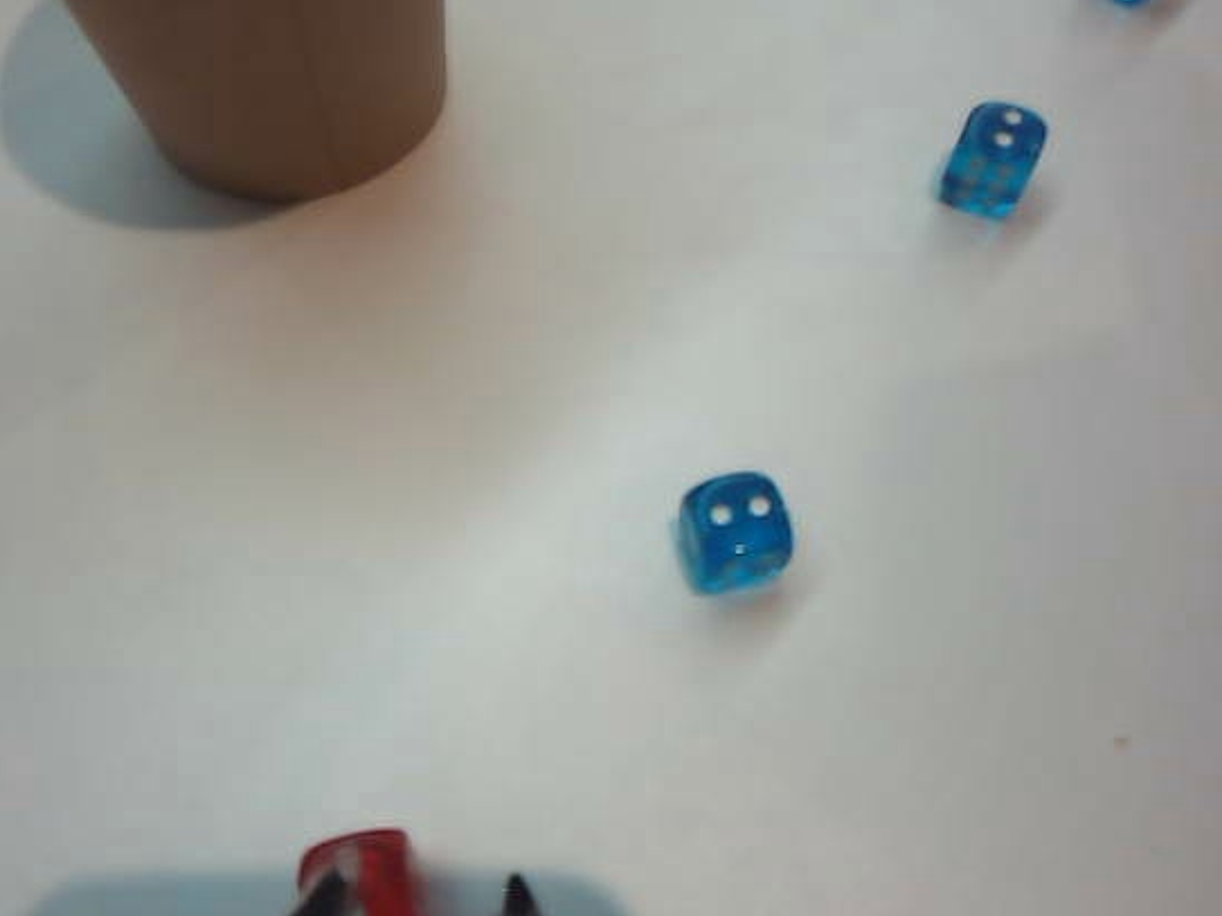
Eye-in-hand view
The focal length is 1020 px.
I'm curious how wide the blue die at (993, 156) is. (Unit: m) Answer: 0.011 m
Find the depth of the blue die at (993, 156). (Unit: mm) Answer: 148 mm
